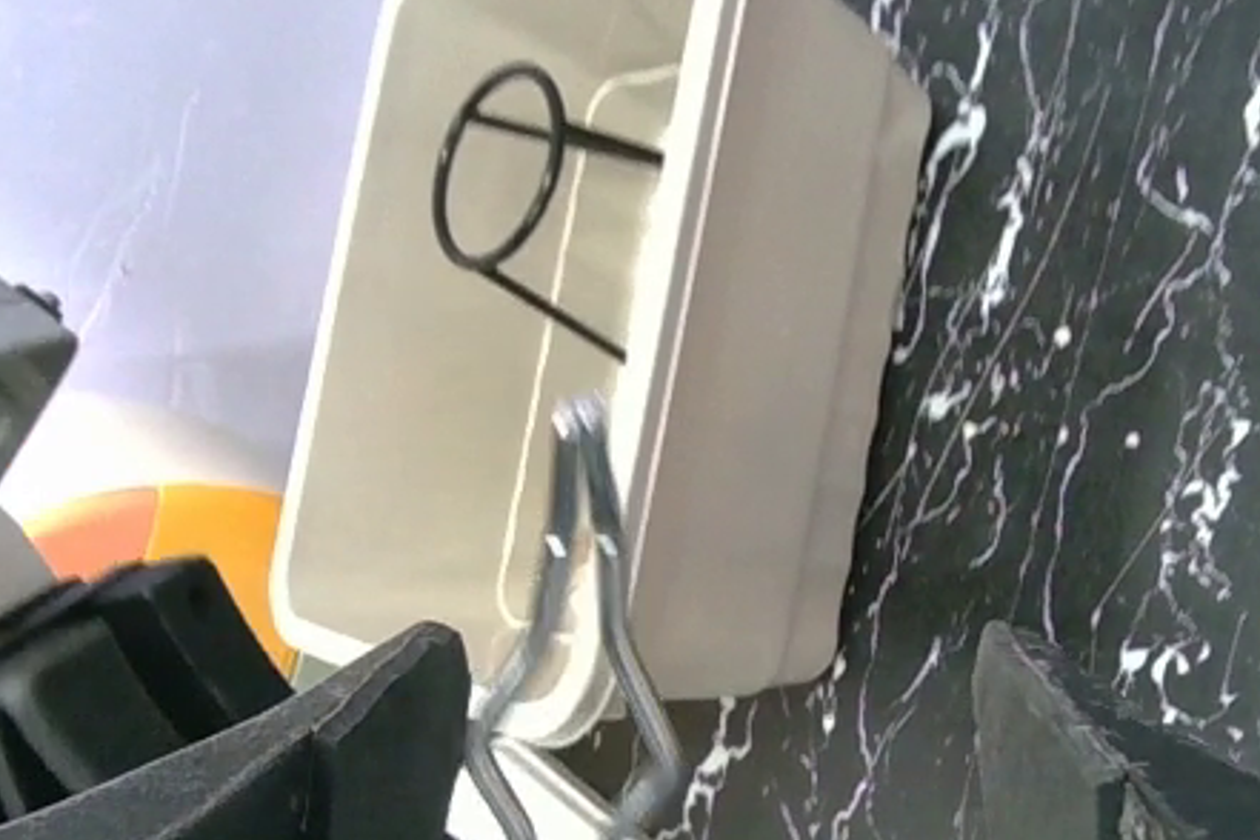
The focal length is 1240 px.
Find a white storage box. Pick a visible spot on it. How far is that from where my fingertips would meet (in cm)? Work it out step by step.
Where the fingertips would meet: at (713, 651), depth ≈ 14.9 cm
White storage box: at (721, 261), depth ≈ 39.3 cm
Forward = object depth - fingertip depth = 39.3 - 14.9 = 24.4 cm
Right of the fingertips ≈ -1.0 cm
Down from the fingertips ≈ -9.4 cm
Total distance = √(forward² + right² + down²) = √(24.4² + (-1.0)² + (-9.4)²) = 26.2 cm
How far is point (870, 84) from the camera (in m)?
0.456
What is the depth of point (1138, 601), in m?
0.410
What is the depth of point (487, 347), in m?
0.557
